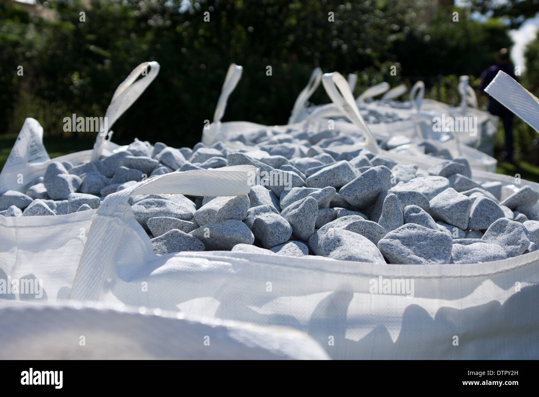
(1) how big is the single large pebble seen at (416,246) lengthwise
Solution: Approximately 0.104 meters
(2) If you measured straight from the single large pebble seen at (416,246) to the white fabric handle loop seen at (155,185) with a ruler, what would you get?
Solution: Approximately 0.370 meters
